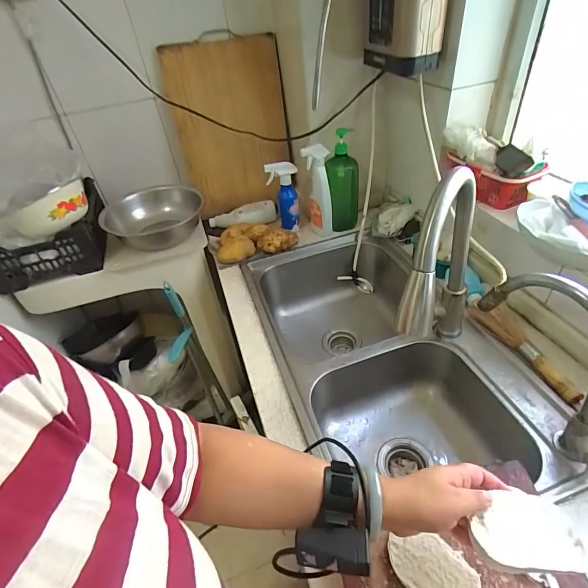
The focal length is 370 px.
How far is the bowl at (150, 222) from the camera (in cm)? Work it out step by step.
Opposite edges: (99, 224), (202, 198)
Actual size across the view ≈ 31.2 cm
Size in the image = sqrt((202 - 99)^2 + (224 - 198)^2) = 106 px
Distance = focal length * actual size / size in the image = 370 * 31.2 / 106 = 108.9 cm
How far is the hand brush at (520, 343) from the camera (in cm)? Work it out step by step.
Opposite edges: (470, 295), (583, 398)
Actual size across the view ≈ 28.8 cm
Size in the image = sqrt((583 - 470)^2 + (398 - 295)^2) = 153 px
Distance = focal length * actual size / size in the image = 370 * 28.8 / 153 = 69.6 cm
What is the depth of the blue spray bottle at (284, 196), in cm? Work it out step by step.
Opposite edges: (281, 161), (285, 229)
Actual size across the view ≈ 20.2 cm
Size in the image = sqrt((285 - 281)^2 + (229 - 161)^2) = 68 px
Distance = focal length * actual size / size in the image = 370 * 20.2 / 68 = 109.9 cm
